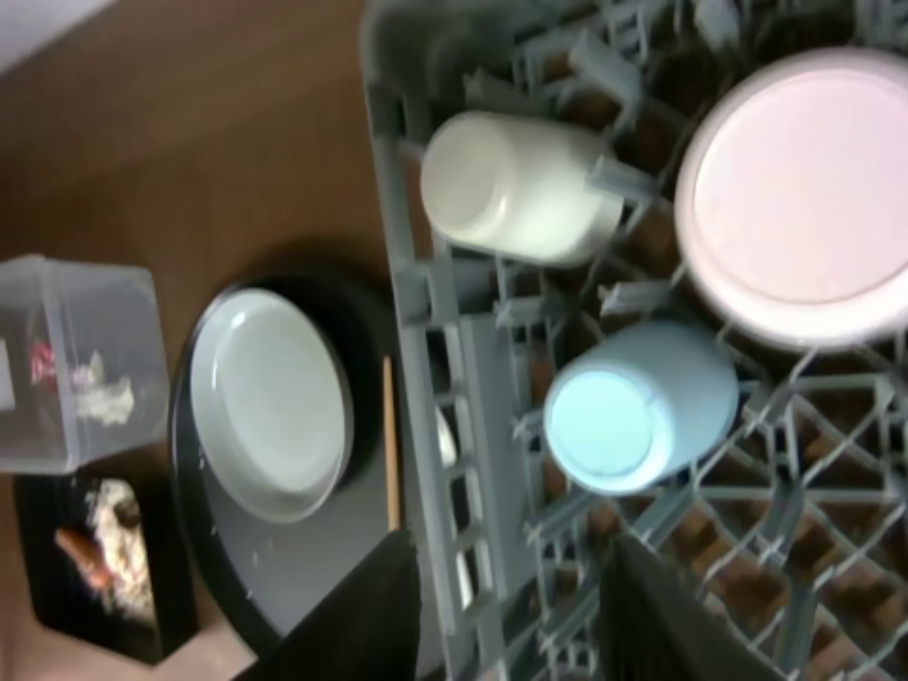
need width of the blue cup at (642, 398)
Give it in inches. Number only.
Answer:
2.4
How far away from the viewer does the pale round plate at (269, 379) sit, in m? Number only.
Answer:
0.513
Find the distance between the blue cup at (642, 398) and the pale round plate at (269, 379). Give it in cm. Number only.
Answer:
37.2
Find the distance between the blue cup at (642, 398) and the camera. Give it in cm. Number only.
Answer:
23.9
